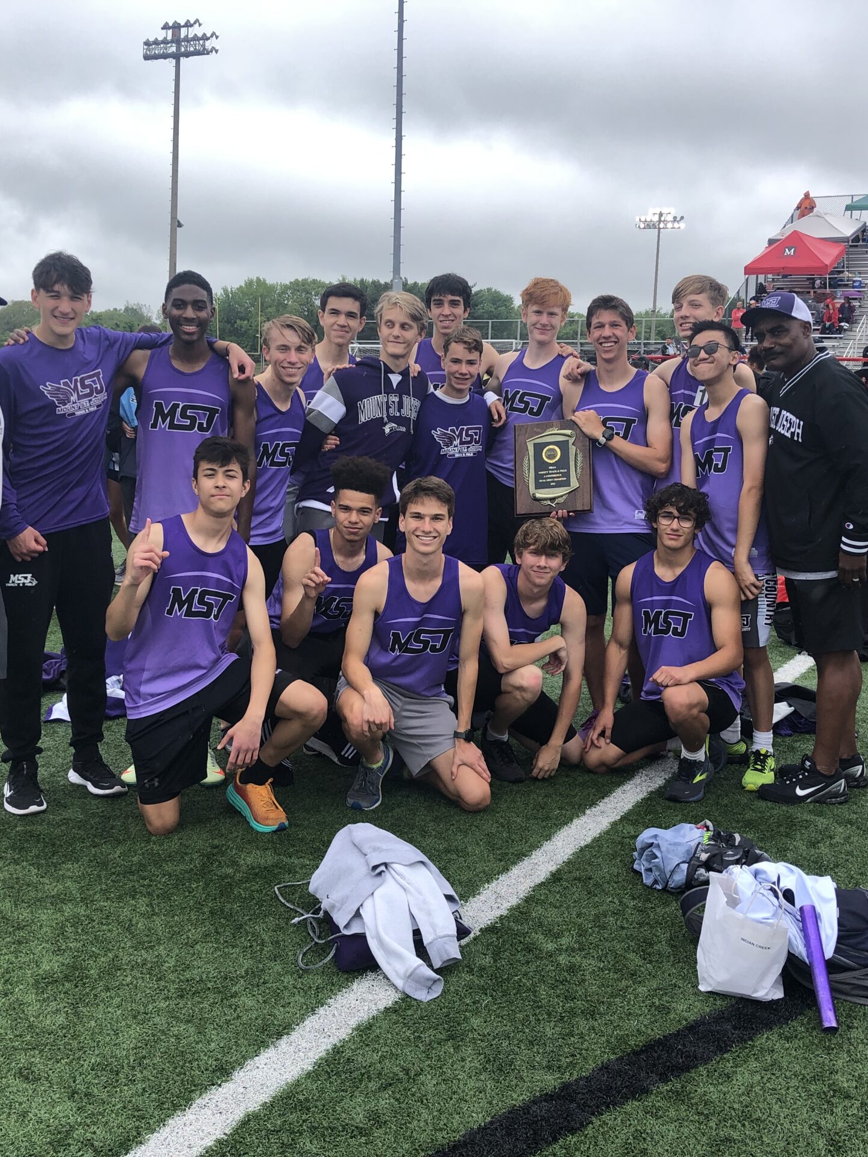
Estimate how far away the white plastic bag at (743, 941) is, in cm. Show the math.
Edge pixels: (742, 867), (742, 997)
True size ≈ 40.0 cm
Size in pixels = 997 − 867 = 130 px
Focal length ≈ 1010 px
Distance from the camera = focal length × true size ÷ size in pixels = 1010 × 40.0 ÷ 130 = 310.8 cm
